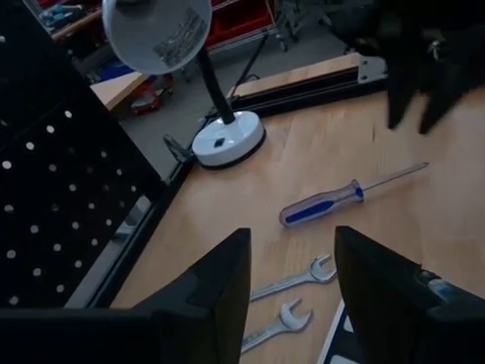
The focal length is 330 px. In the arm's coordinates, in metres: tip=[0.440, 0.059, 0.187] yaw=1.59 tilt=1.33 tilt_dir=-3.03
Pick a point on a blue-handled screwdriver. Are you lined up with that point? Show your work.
Blue-handled screwdriver: pixel (324, 202)
Spot straight below the gripper: below the image
Gap right in the image ~ 0.006 m
Gap up in the image ~ 0.206 m
Image right, in the arm's axes = (cos(yaw), sin(yaw)) = (cos(1.59), sin(1.59)) = (-0.019, 1.000)
Image up, in the arm's axes = (-sin(yaw), cos(yaw)) = (-1.000, -0.019)
Move = gap right * image right + gap up * image up = 0.006 * (-0.019, 1.000) + 0.206 * (-1.000, -0.019) = (-0.206, 0.002) m
New position = tip + move = (0.440, 0.059) + (-0.206, 0.002) = (0.234, 0.061) m
Distance to move = sqrt((-0.206)**2 + 0.002**2) = 0.206 m
Lined up (within 0.02 m)? 0.206 >= 0.02, so no
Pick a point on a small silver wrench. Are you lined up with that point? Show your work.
Small silver wrench: pixel (315, 274)
Spot straight below the gripper: below the image
Gap right in the image ~ -0.020 m
Gap up in the image ~ 0.130 m
Image right, in the arm's axes = (cos(yaw), sin(yaw)) = (cos(1.59), sin(1.59)) = (-0.019, 1.000)
Image up, in the arm's axes = (-sin(yaw), cos(yaw)) = (-1.000, -0.019)
Move = gap right * image right + gap up * image up = -0.020 * (-0.019, 1.000) + 0.130 * (-1.000, -0.019) = (-0.130, -0.022) m
New position = tip + move = (0.440, 0.059) + (-0.130, -0.022) = (0.310, 0.037) m
Distance to move = sqrt((-0.130)**2 + (-0.022)**2) = 0.132 m
Lined up (within 0.02 m)? 0.132 >= 0.02, so no
